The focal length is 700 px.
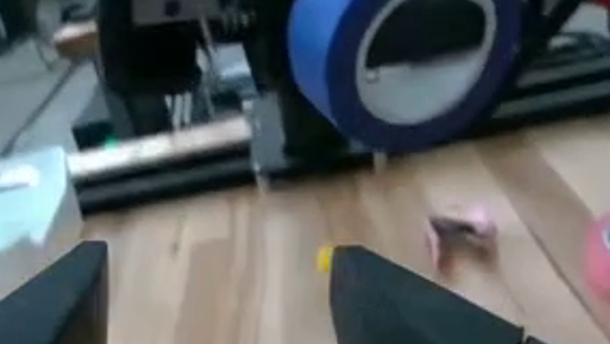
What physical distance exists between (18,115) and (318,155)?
3.90 metres

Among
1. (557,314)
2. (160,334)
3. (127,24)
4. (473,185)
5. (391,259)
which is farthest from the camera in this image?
(473,185)

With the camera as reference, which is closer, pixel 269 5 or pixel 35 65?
pixel 269 5

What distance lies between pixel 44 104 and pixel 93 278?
14.523 ft

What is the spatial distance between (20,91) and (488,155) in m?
4.53

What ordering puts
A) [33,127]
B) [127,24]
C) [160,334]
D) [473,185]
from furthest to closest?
[33,127], [473,185], [160,334], [127,24]

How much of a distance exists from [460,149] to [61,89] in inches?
162.42

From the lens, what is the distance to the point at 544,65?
2.420 feet

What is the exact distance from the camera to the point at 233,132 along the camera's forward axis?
789 millimetres

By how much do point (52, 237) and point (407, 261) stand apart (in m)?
0.28

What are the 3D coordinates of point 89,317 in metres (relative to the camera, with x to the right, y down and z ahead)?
(-0.027, 0.018, 0.083)

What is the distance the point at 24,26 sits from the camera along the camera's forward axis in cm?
484.6

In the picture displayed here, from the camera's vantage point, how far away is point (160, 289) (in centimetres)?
54.9

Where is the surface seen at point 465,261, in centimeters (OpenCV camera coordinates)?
(10.6, 6.1, 51.3)

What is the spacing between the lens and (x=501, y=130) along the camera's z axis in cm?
67.9

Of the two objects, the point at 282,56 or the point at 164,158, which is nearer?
the point at 282,56

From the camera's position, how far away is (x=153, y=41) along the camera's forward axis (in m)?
0.24

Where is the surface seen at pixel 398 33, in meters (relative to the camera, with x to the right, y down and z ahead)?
(0.024, -0.038, 0.198)

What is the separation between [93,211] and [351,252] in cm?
62.5

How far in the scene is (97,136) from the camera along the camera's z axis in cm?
206.3

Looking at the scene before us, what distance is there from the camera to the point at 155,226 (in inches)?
25.47

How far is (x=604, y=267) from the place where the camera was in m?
0.46

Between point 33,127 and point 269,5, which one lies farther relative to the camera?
point 33,127
